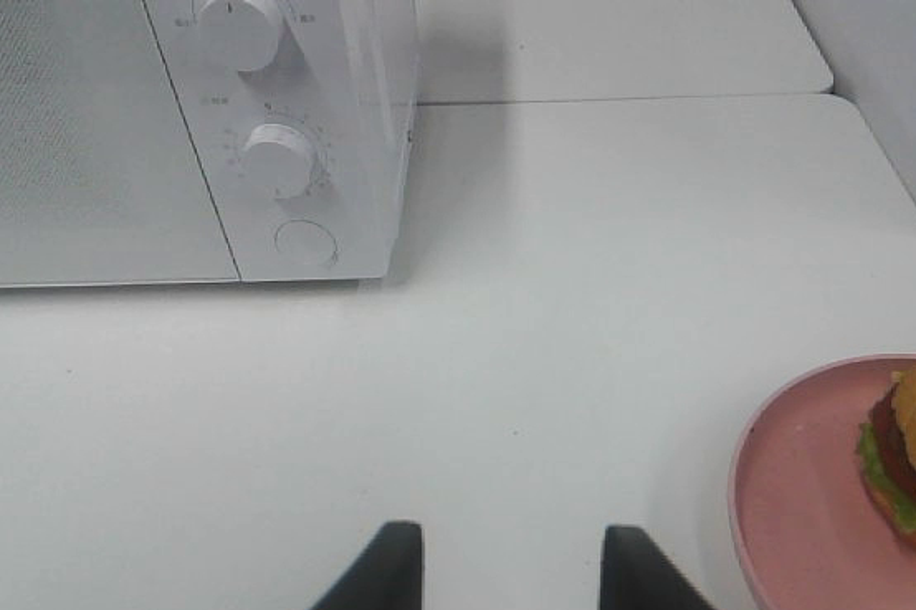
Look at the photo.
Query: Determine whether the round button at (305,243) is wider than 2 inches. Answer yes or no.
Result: no
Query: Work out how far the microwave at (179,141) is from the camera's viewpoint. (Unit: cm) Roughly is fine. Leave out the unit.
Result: 40
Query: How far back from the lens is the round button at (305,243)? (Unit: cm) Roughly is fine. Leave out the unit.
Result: 44
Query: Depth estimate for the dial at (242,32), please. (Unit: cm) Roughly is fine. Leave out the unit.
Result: 35
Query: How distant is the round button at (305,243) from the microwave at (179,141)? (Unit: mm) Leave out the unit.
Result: 77
